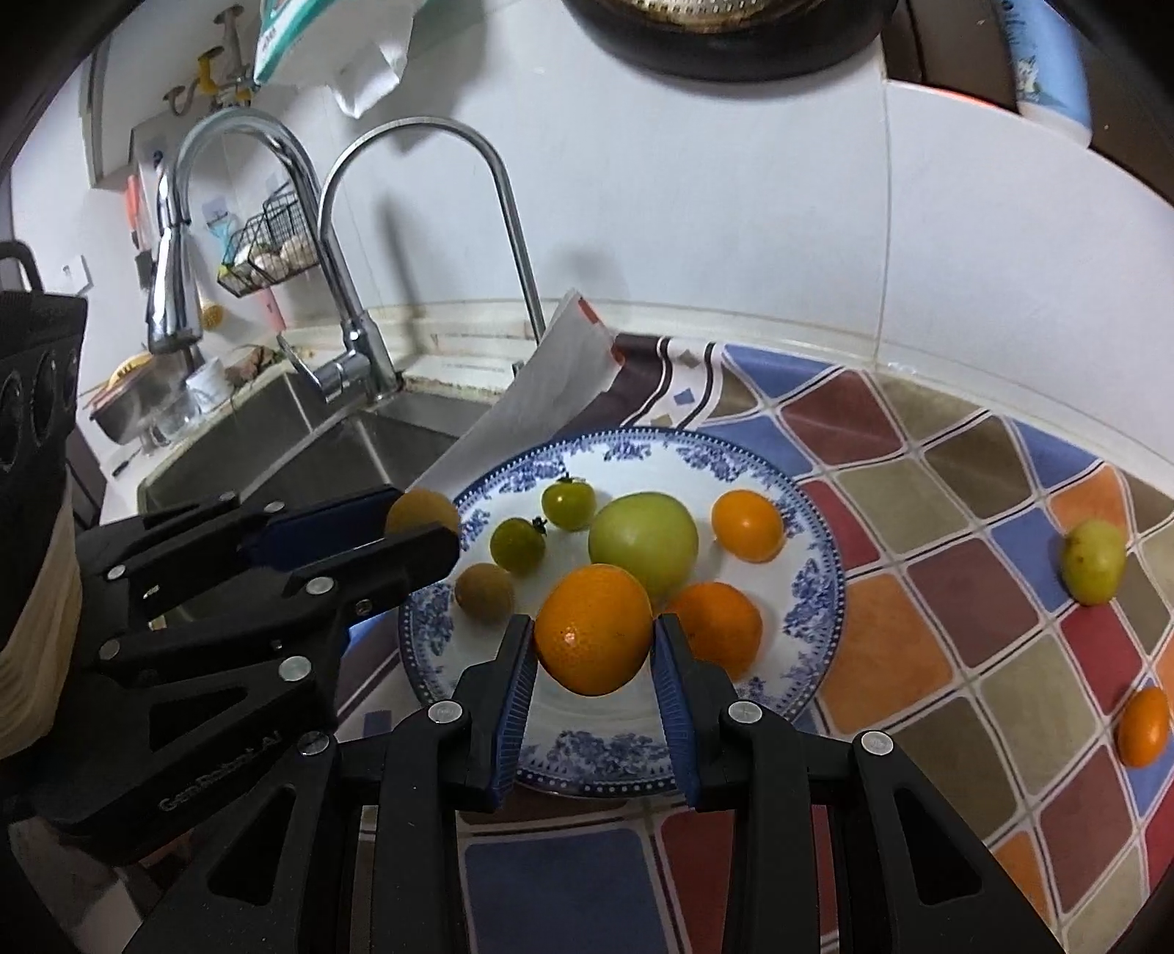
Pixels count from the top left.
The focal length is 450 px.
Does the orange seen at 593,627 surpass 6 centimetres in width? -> No
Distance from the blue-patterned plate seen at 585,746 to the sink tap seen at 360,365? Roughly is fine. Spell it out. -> Forty-five centimetres
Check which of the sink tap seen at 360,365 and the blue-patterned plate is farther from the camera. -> The sink tap
